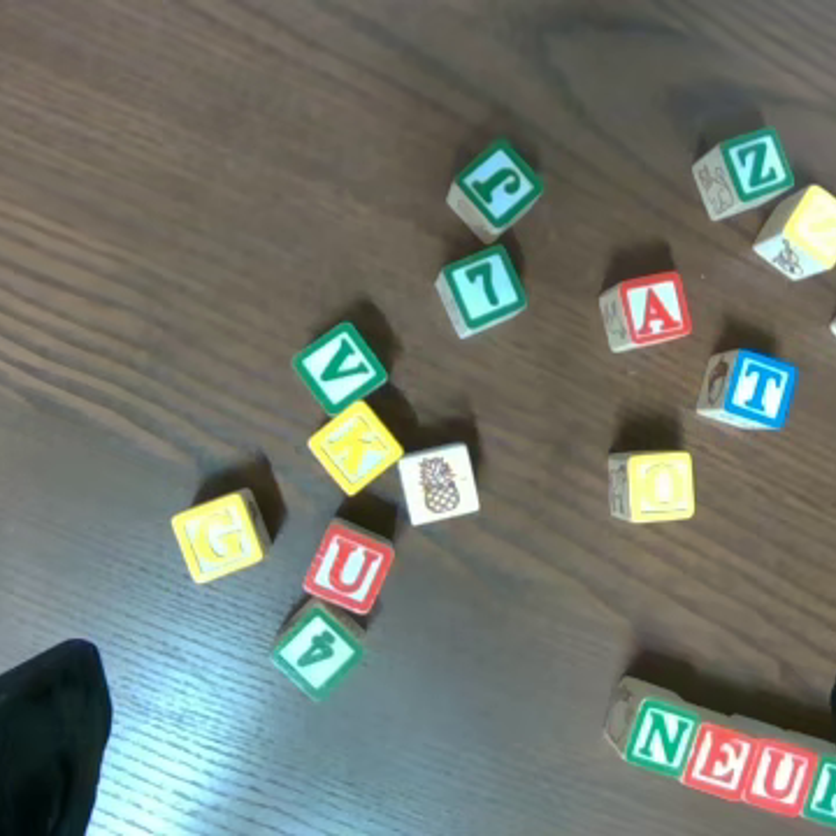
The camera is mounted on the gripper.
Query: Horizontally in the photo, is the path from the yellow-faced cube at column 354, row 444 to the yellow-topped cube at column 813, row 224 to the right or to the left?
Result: right
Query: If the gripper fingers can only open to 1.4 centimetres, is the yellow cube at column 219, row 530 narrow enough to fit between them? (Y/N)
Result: N.
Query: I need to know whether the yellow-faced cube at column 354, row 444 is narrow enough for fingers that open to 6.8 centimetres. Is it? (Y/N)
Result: Y.
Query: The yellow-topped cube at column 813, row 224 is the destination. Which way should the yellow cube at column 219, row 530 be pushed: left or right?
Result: right
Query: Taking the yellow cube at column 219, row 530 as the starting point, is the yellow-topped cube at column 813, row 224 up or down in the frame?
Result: up
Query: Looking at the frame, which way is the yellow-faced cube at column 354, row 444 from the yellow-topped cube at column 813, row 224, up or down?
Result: down
